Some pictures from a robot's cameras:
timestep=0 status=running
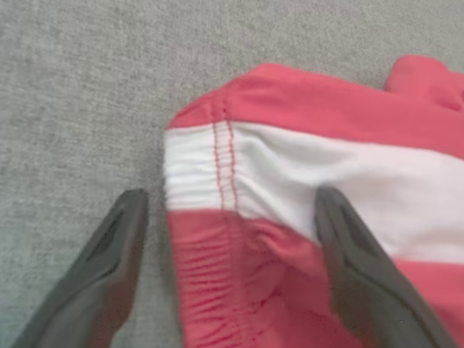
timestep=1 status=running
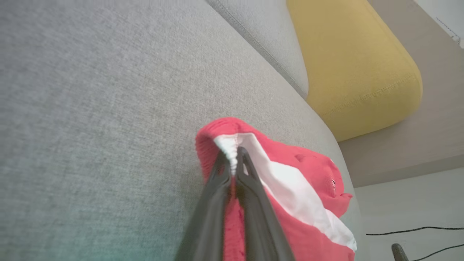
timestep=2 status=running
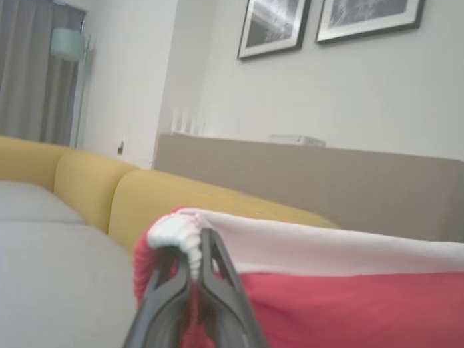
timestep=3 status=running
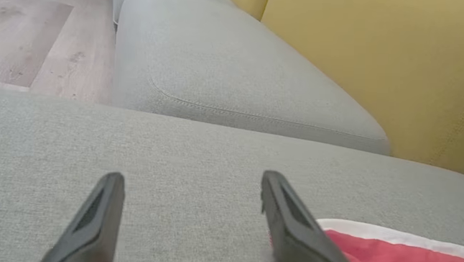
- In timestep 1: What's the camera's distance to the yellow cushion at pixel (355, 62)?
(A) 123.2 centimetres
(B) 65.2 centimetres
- B
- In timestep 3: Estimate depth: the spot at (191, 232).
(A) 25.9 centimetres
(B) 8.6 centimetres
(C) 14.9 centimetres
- A
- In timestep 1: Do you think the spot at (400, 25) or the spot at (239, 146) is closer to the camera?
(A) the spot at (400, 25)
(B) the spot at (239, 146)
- B
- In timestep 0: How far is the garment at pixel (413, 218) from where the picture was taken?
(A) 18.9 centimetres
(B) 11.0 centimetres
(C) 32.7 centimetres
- B
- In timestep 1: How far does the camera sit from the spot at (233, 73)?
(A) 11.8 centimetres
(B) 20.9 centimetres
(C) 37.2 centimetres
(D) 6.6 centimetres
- B
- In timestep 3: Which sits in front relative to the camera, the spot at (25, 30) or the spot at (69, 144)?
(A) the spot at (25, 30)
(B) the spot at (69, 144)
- B
